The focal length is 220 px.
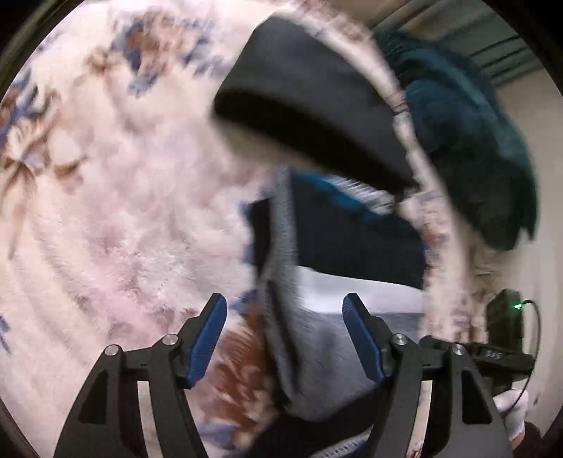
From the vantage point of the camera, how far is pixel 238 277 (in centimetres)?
15.4

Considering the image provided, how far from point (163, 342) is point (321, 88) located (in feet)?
0.78

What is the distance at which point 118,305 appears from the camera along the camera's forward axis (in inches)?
4.11

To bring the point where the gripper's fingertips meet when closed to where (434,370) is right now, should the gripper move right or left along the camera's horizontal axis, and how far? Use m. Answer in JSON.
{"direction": "right", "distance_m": 0.059}

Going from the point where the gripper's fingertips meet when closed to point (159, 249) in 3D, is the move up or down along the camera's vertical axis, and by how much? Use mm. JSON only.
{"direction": "up", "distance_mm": 27}

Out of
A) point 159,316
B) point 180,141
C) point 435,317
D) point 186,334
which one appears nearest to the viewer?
point 186,334

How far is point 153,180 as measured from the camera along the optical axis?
132 mm

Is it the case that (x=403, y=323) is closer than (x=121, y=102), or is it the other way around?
(x=121, y=102)

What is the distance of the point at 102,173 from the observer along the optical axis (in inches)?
4.36

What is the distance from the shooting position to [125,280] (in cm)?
11.1

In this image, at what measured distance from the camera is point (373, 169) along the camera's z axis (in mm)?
213

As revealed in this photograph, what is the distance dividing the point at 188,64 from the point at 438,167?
56.4cm

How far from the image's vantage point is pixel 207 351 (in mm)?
77

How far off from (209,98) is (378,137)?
186mm

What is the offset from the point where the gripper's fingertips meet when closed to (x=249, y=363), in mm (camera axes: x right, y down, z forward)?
(-25, 59, 10)

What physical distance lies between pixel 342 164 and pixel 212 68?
18.5cm

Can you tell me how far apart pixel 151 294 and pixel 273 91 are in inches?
7.17

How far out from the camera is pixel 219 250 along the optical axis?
5.93 inches

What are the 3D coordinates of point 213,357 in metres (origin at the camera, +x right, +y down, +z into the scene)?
(-0.049, 0.083, 0.129)

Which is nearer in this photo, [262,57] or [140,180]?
[140,180]

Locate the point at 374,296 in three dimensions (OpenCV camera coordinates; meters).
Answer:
(0.077, 0.049, 0.165)

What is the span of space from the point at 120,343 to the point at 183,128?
0.560 feet

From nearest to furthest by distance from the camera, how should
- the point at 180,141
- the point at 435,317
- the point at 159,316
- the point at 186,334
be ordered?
the point at 186,334, the point at 159,316, the point at 180,141, the point at 435,317

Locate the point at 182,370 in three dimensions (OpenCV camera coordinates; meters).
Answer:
(-0.034, 0.045, 0.058)

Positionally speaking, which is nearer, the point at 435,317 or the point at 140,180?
the point at 140,180

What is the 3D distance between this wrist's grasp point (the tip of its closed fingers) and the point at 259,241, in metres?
0.05

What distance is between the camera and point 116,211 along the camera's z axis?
0.12 metres
